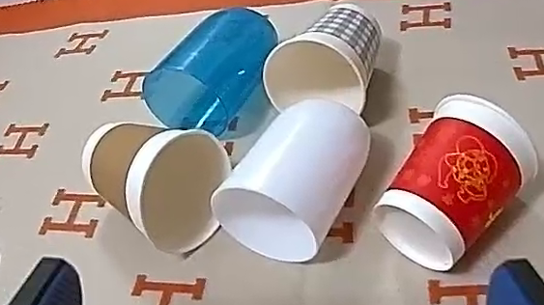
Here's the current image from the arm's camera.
After rotating the picture a whole turn, is the blue plastic cup @ 204,86 on the right or left of the red paper cup @ 472,160?
1) right 2) left
-> 2
If a divider is placed between the white cup @ 279,204 and the red paper cup @ 472,160, on which side of it in the image does the white cup @ 279,204 end up, right or left?
1) right 2) left
-> 2
